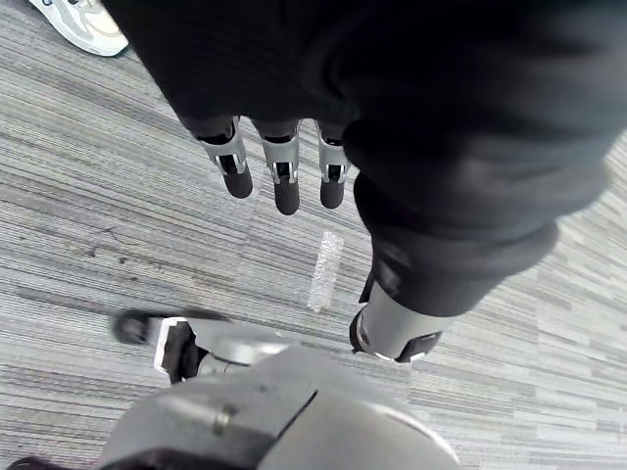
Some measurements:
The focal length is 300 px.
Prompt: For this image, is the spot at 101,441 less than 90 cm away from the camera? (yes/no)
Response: yes

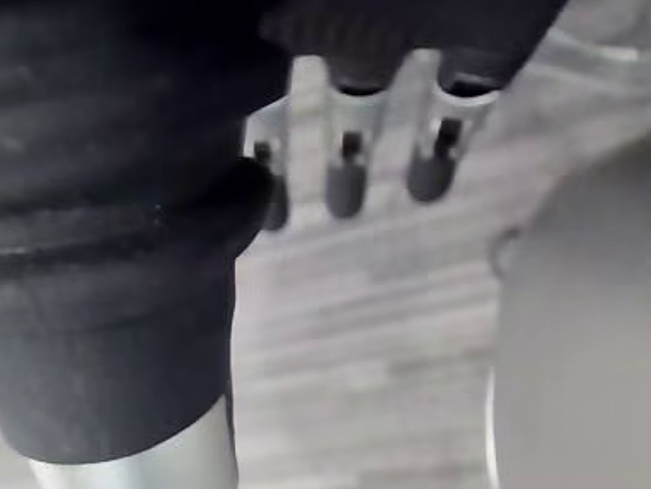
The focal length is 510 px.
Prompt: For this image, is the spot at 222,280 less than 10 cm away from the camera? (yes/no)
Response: yes

